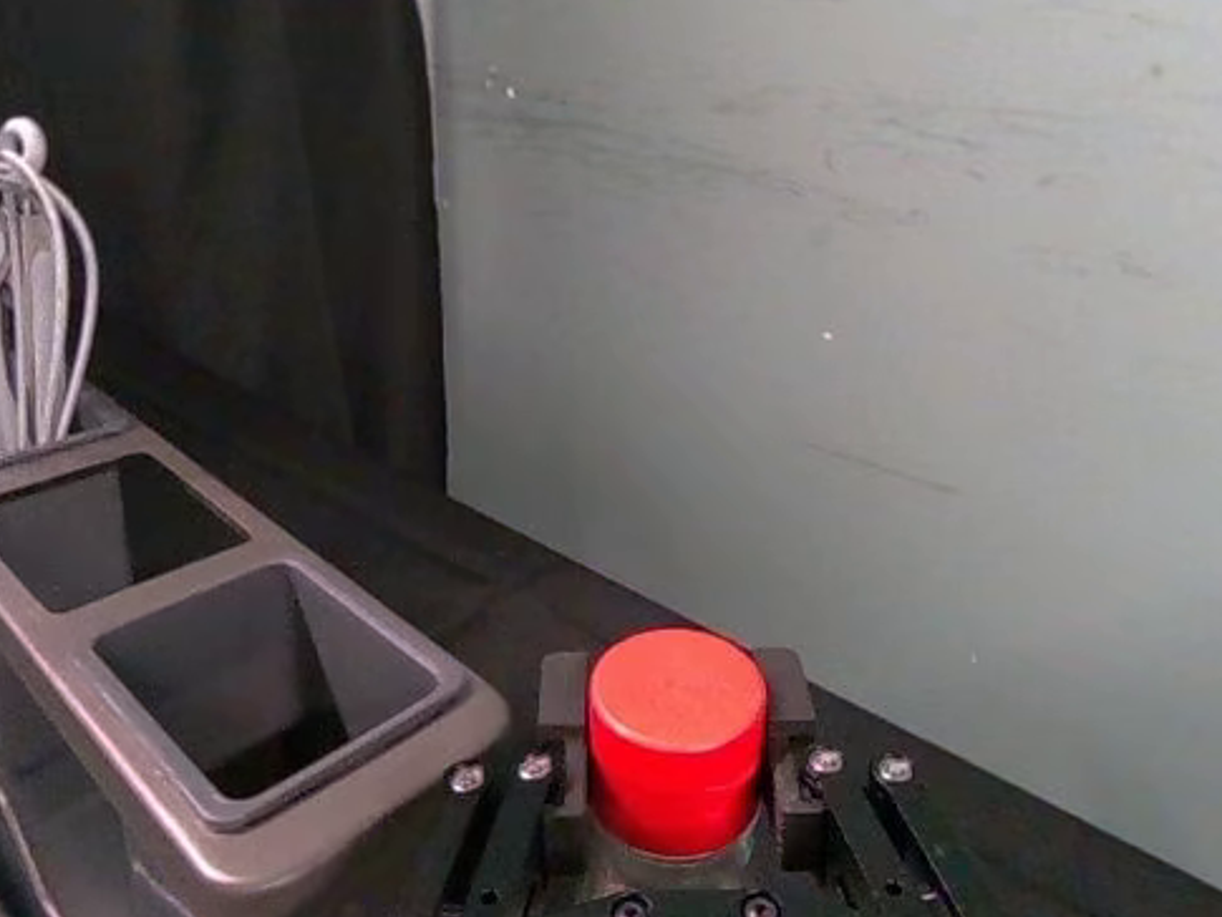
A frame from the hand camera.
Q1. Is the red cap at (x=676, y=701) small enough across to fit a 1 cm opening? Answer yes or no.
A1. no

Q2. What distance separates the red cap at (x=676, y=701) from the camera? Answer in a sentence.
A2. Along the camera's viewing axis, the red cap at (x=676, y=701) is 133 mm out.

